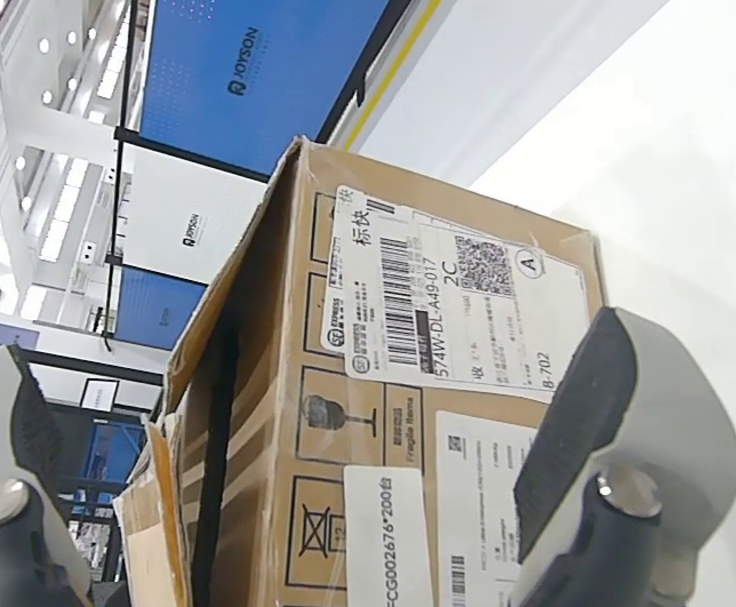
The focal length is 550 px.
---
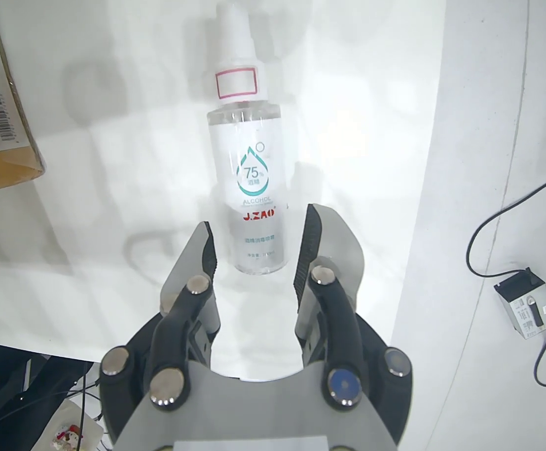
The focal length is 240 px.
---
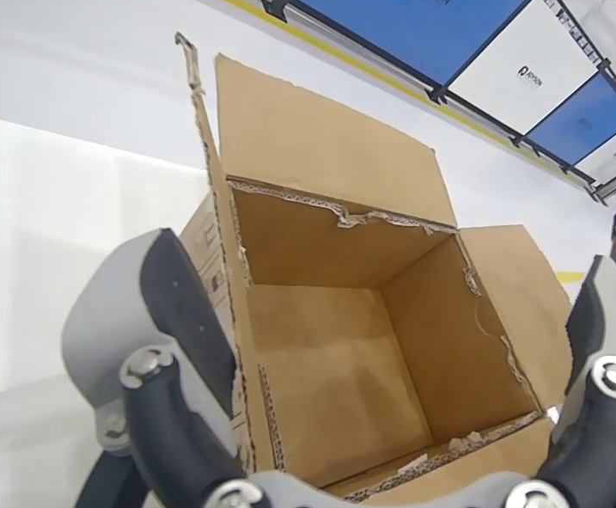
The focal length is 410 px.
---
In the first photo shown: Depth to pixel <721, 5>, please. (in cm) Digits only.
25.2

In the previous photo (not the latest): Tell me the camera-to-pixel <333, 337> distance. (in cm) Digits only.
7.3

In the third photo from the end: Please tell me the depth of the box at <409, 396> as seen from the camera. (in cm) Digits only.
20.7

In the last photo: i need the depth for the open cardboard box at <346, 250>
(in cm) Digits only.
46.2

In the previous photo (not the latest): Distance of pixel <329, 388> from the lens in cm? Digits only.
6.3

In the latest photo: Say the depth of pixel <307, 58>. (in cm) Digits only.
227.7

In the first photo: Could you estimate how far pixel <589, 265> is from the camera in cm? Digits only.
27.8

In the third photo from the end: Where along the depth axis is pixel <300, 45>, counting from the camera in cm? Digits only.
250.0

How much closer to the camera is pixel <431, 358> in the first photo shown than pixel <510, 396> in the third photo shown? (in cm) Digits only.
18.3

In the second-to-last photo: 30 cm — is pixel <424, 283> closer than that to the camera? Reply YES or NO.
NO

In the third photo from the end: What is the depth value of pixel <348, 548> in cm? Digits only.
17.7

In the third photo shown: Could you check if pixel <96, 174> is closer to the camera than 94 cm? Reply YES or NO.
YES

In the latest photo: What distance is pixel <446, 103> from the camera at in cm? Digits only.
328.2

